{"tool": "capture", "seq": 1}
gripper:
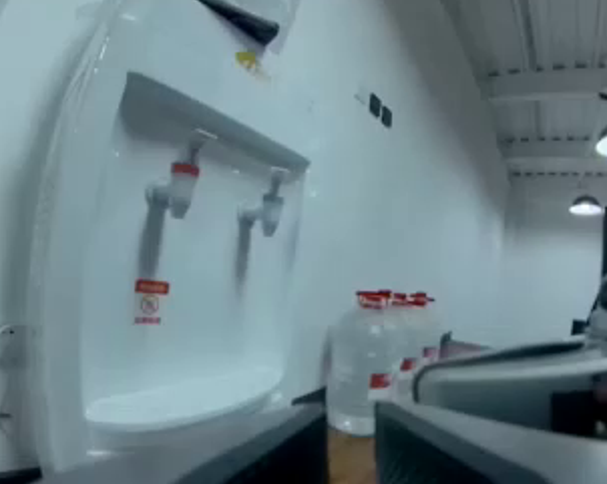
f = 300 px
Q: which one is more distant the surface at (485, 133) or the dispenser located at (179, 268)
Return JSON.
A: {"result": "surface at (485, 133)"}
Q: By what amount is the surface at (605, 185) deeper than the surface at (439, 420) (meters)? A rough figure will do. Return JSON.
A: {"result_m": 3.0}
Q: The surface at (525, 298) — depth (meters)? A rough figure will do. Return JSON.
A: {"result_m": 3.5}
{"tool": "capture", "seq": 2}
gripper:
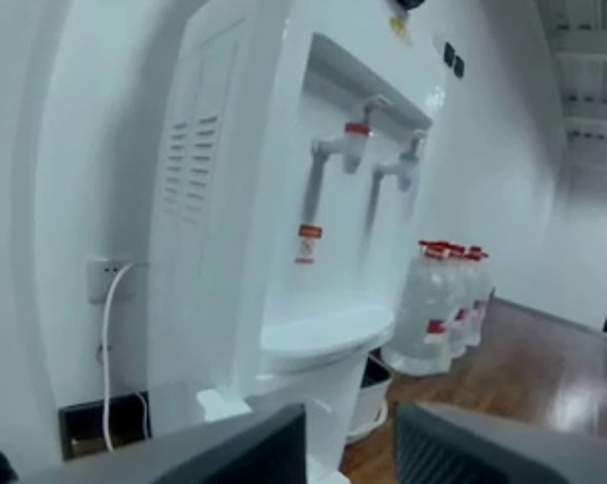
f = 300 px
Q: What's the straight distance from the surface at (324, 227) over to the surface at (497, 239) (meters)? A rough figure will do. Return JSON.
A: {"result_m": 2.1}
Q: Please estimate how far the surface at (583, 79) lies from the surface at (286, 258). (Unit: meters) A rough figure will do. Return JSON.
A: {"result_m": 4.2}
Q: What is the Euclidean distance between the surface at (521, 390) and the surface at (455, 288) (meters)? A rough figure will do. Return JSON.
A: {"result_m": 0.6}
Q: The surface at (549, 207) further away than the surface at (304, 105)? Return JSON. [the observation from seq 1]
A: {"result": true}
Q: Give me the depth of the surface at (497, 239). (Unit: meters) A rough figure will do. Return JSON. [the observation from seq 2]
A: {"result_m": 2.0}
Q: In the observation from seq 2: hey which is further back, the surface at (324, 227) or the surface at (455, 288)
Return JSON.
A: {"result": "surface at (455, 288)"}
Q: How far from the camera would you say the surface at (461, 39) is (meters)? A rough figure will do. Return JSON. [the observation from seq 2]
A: {"result_m": 1.1}
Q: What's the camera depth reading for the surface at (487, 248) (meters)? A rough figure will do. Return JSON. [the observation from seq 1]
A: {"result_m": 3.0}
